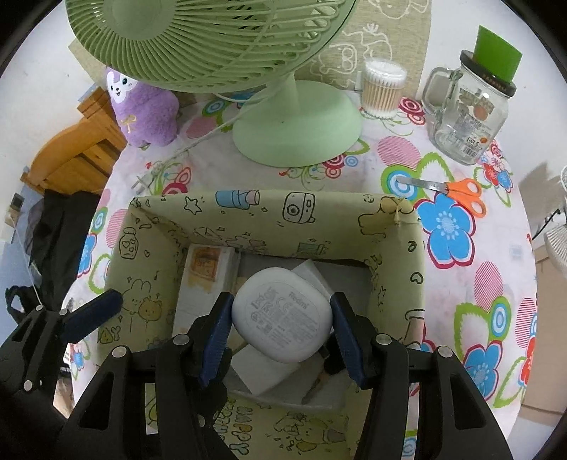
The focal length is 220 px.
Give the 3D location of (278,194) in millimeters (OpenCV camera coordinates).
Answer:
(-2, -25, 112)

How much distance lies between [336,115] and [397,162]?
0.093 metres

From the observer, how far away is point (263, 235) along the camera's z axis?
0.479ft

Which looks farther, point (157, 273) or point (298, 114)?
point (298, 114)

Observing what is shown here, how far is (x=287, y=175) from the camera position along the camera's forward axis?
23.5 cm

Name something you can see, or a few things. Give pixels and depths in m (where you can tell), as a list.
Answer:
- tabletop (389,149): 0.225 m
- green fan (297,124): 0.232 m
- white earbud case (282,314): 0.103 m
- open green box (247,212): 0.123 m
- glass jar (467,117)

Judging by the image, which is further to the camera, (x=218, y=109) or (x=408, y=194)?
(x=218, y=109)

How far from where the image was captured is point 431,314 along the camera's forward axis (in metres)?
0.160

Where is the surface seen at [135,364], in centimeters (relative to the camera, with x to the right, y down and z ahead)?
(-5.7, 4.7, 6.0)

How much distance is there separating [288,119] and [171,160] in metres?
0.184

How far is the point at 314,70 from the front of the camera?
0.260m

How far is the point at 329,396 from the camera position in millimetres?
148

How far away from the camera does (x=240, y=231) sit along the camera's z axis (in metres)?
0.146

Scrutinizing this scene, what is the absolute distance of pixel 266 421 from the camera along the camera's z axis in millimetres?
112

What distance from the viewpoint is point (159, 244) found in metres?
0.165

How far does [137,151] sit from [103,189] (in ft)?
1.596

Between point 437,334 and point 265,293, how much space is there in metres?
0.171

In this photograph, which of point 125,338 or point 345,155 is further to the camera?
point 345,155
